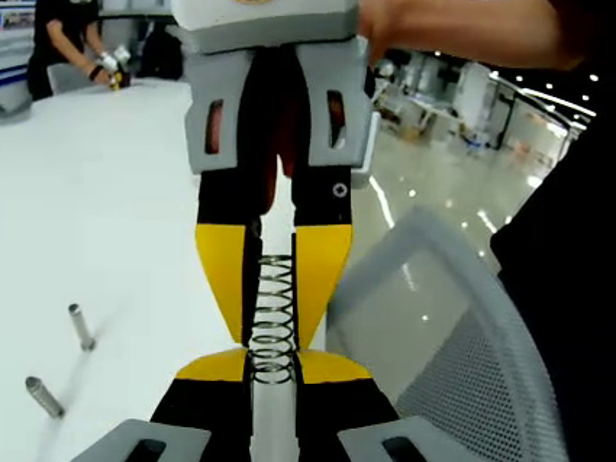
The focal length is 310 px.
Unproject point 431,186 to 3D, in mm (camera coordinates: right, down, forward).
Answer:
(1458, -497, 3389)

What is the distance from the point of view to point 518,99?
15.532 ft

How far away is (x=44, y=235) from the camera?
31.6 centimetres

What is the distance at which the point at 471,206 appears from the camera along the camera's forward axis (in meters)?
3.142

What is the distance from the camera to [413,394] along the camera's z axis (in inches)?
9.87

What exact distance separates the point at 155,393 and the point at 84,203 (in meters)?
0.350

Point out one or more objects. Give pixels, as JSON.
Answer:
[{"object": "small coiled metal spring", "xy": [273, 317]}]

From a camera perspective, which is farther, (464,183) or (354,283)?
(464,183)

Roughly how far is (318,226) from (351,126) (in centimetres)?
4.1

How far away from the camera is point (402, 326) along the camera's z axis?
307 mm

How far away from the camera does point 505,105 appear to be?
4913 millimetres

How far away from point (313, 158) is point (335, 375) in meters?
0.077

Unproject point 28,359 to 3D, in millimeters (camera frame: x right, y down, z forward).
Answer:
(-257, 134, 182)

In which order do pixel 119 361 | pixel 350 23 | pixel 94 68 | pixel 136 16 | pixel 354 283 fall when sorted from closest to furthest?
pixel 350 23 → pixel 119 361 → pixel 354 283 → pixel 94 68 → pixel 136 16

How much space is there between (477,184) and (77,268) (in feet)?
14.396

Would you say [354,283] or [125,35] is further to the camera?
[125,35]

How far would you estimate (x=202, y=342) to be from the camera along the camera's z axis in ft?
0.931

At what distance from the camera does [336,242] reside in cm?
10.8
